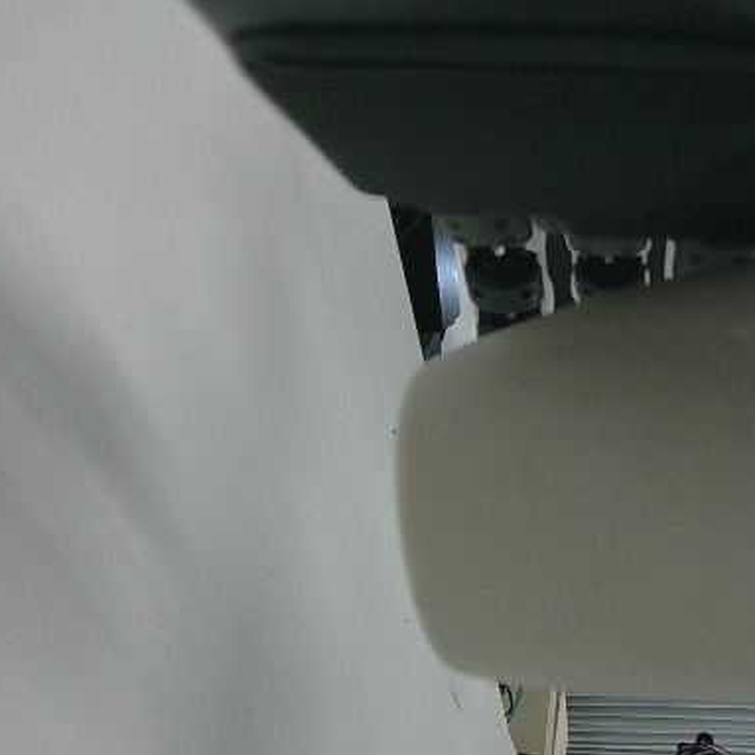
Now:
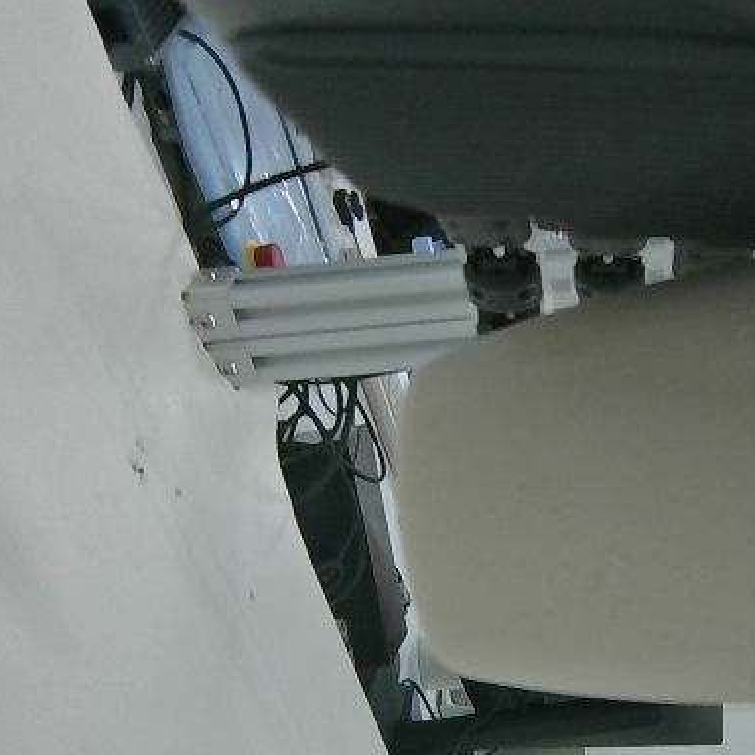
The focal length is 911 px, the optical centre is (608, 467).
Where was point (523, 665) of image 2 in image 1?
moved
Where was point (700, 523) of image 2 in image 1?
moved
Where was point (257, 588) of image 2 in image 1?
hidden
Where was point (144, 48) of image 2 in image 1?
out of view
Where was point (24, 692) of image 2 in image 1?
[71, 33]
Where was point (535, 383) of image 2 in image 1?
moved
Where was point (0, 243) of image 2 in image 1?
out of view
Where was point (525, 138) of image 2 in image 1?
on the gripper
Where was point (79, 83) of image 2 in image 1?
out of view
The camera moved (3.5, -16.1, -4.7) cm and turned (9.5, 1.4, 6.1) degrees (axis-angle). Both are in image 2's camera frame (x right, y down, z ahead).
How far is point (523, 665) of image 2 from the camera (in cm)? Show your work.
Same point in image 1: it moved, so can't triangulate
Estimated depth ~ 12.2 cm
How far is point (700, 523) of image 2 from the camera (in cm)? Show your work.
Same point in image 1: it moved, so can't triangulate
Estimated depth ~ 10.8 cm
